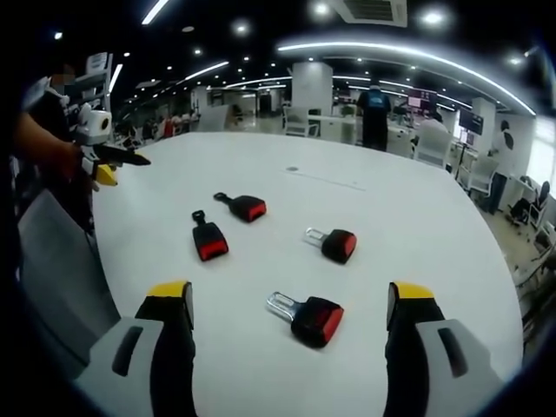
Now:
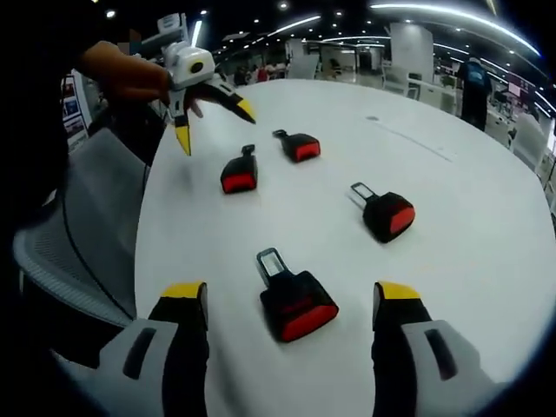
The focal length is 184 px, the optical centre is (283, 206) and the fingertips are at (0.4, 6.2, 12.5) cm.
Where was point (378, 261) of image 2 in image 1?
[345, 276]
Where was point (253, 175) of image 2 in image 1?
[224, 241]
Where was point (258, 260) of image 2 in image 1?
[268, 303]
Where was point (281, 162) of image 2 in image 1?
[235, 224]
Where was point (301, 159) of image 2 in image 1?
[253, 218]
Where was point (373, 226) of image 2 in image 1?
[331, 255]
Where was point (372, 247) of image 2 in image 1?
[336, 269]
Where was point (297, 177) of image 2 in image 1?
[255, 234]
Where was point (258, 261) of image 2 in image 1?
[268, 304]
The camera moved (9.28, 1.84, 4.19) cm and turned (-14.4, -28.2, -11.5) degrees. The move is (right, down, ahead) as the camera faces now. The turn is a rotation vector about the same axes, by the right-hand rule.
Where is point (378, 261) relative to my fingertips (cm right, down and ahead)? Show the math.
Same point in image 1: (345, 276)
Lens distortion: too large to triangulate
Depth by eye ≈ 16.2 cm
Right of the camera ≈ 9.5 cm
Down from the camera ≈ 5.5 cm
From the fingertips = (right, down, depth) - fingertips = (9.5, 5.5, 16.2) - (0.4, 6.2, 12.5) = (9.1, -0.7, 3.7) cm
Between the fingers? no
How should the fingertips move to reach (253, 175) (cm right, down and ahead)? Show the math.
Same point in image 1: (224, 241)
Lens distortion: small
Corrected for the turn = (224, 241) rotated by (14.4, 28.2, 11.5) degrees = (316, 190)
Disparity in x = 316 - 253 = 63 px
Pixels from centre = 316 - 283 = 33 px
Depth = (focal length * move right - pixels from centre * move ahead) / disparity = (184 * 9.28 - 33 * 4.19) / 63 = (1707.52 - 138.27) / 63 = 1569.25 / 63 = 24.9 cm
Right of the camera = (x - centre x) * depth / focal length = (253 - 283) * 24.9 / 184 = -4.1 cm
Down from the camera = (y - centre y) * depth / focal length = (175 - 206) * 24.9 / 184 = -4.2 cm
From the fingertips = (right, down, depth) - fingertips = (-4.1, -4.2, 24.9) - (0.4, 6.2, 12.5) = (-4.5, -10.4, 12.4) cm
Between the fingers? no
